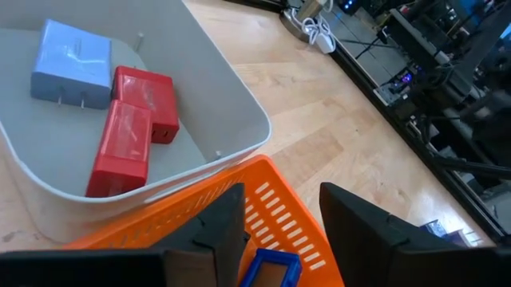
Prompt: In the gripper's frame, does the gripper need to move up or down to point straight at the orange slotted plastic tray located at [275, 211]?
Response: Down.

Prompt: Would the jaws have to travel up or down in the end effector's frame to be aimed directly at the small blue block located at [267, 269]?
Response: Down.

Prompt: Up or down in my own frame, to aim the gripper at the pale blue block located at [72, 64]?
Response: Up.

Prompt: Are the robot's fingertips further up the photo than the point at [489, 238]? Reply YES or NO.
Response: YES.

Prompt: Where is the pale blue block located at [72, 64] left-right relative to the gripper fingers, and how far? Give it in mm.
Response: Left: 144mm.

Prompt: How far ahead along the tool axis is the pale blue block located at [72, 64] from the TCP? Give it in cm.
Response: 9.7cm.

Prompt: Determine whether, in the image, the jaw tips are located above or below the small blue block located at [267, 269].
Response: Above.

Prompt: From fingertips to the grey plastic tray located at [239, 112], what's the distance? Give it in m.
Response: 0.107m.

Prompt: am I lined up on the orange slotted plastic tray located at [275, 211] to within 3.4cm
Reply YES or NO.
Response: NO.

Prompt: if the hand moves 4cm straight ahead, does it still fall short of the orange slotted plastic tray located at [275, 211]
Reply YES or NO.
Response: YES.

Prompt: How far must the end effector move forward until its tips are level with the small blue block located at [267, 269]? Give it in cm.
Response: 5.9cm.

